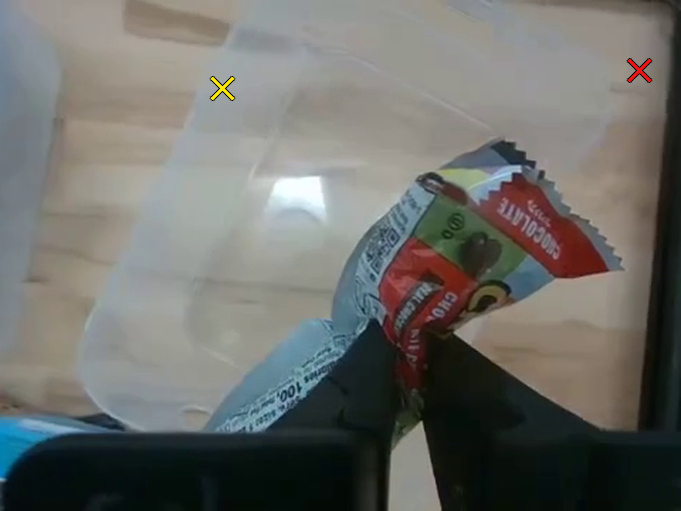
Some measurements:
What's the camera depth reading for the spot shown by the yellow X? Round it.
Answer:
10 inches
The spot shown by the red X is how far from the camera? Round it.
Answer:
10 inches
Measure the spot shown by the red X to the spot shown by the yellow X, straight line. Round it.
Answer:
9 inches
